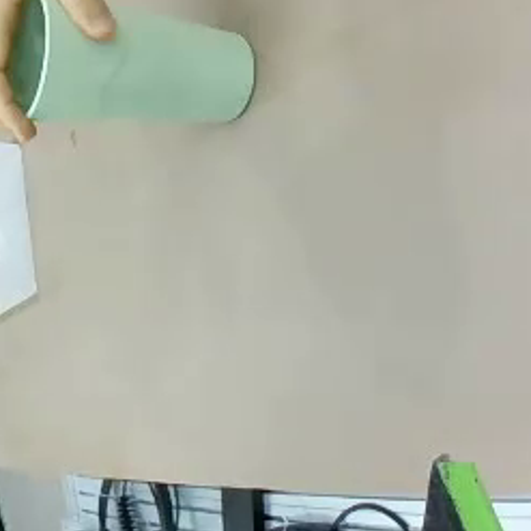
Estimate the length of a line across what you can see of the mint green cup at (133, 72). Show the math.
True size: about 6.8 cm
Endpoints: (133, 13), (133, 119)
Size in the image = 119 - 13 = 106 px
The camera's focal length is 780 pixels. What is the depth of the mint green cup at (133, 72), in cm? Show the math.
Distance from the camera = focal length * true size / size in the image = 780 * 6.8 / 106 = 50.0 cm
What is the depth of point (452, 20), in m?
0.39
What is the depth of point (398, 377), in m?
0.44
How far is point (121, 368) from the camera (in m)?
0.74
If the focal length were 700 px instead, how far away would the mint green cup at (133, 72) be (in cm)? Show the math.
Distance from the camera = focal length * true size / size in the image = 700 * 6.8 / 106 = 44.9 cm
